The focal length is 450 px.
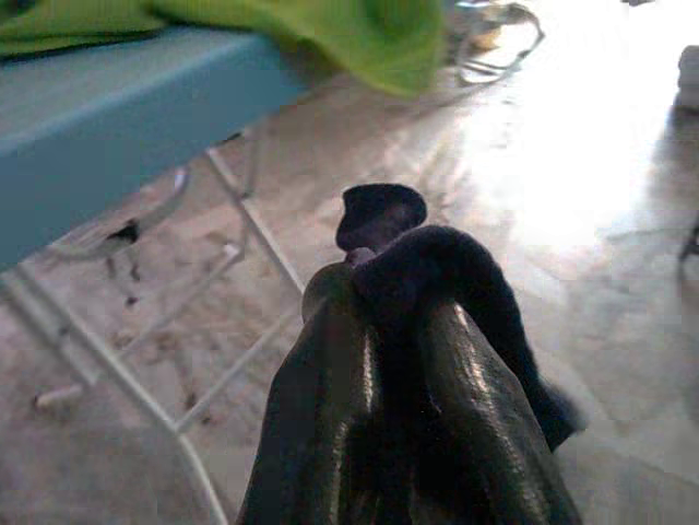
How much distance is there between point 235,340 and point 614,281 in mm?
911

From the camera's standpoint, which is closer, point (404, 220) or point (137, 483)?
point (404, 220)

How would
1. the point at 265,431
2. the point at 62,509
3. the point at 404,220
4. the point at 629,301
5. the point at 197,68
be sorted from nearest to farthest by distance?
1. the point at 265,431
2. the point at 404,220
3. the point at 197,68
4. the point at 62,509
5. the point at 629,301

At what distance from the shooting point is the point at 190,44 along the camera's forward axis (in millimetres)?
215

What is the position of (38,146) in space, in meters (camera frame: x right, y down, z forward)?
(-0.117, -0.044, 0.163)

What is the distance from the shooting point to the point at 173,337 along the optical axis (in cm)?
102.3

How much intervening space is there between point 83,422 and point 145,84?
94.9 centimetres

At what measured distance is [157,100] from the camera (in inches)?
7.51

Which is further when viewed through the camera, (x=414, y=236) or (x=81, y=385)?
(x=81, y=385)

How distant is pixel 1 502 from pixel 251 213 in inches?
28.00

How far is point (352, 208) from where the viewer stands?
10.4 cm

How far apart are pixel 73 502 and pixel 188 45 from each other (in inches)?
36.39

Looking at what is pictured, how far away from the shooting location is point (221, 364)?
0.962 metres

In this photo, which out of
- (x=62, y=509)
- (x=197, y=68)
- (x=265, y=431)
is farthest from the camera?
(x=62, y=509)

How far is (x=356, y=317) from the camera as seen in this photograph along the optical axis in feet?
0.234

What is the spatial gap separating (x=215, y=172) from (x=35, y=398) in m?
0.661

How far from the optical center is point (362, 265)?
0.078 meters

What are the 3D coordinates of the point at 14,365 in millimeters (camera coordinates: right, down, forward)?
(-781, 233, 1010)

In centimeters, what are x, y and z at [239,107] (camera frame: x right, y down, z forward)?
(-5.8, -7.9, 22.2)

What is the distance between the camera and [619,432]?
0.837m

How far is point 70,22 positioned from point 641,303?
114.6 centimetres

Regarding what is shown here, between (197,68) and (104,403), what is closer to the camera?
(197,68)

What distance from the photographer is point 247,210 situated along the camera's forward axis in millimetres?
802
